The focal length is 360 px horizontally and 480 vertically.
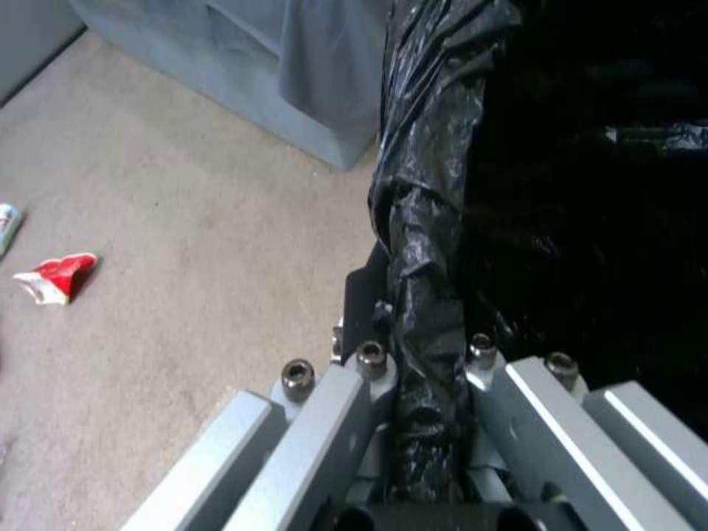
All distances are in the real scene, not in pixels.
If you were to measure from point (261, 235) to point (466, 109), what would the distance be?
1.833 ft

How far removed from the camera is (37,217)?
0.896 m

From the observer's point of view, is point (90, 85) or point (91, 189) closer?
point (91, 189)

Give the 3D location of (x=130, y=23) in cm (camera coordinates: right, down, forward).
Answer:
(-59.0, -48.7, 94.2)

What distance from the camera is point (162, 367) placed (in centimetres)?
58.4

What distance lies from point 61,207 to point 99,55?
579mm

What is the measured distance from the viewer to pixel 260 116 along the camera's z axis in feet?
2.359

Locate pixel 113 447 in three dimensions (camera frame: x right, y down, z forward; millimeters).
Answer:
(-368, 205, 547)

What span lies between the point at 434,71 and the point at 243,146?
0.712m

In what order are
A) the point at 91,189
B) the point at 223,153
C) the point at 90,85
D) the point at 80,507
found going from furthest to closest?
the point at 90,85, the point at 91,189, the point at 223,153, the point at 80,507

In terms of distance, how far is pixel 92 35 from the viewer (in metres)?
1.332

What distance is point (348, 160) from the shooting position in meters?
0.618

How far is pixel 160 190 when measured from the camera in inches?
31.28

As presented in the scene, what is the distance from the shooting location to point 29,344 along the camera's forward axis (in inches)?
27.67

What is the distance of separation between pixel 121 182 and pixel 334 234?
0.600m

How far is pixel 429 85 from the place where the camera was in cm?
12.6

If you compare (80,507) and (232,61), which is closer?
(80,507)

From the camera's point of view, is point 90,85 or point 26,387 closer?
point 26,387

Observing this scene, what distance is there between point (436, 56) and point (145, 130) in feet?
3.283

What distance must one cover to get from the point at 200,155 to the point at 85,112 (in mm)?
560

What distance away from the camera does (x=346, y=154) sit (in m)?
0.607

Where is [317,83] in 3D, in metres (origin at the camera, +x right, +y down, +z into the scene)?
(-0.049, -0.187, 0.482)

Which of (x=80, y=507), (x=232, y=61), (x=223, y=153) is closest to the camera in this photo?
(x=80, y=507)
